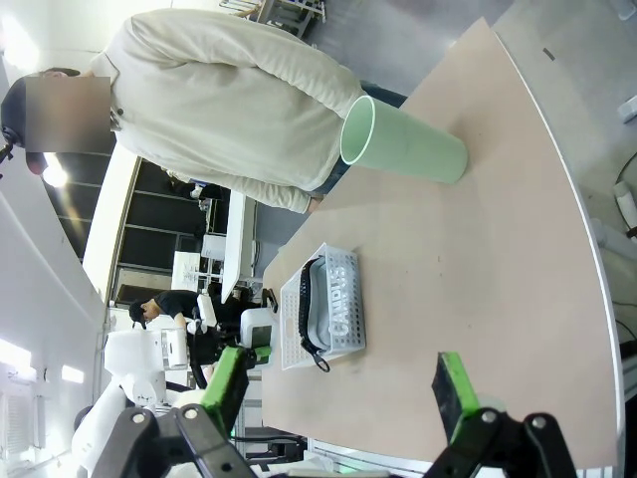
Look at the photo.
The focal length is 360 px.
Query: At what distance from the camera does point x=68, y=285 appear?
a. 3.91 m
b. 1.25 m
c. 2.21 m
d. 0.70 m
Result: a. 3.91 m
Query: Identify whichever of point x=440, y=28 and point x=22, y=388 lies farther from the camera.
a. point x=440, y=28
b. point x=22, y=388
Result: b. point x=22, y=388
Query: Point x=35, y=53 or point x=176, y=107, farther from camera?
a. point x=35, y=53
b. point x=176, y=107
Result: a. point x=35, y=53
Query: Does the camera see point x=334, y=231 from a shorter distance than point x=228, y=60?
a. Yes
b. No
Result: b. No
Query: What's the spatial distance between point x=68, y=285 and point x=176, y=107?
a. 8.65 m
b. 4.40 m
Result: b. 4.40 m
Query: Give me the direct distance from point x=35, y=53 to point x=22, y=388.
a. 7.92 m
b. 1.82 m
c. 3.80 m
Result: c. 3.80 m
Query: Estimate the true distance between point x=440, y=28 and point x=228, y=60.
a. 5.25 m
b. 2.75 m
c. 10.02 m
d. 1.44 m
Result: d. 1.44 m
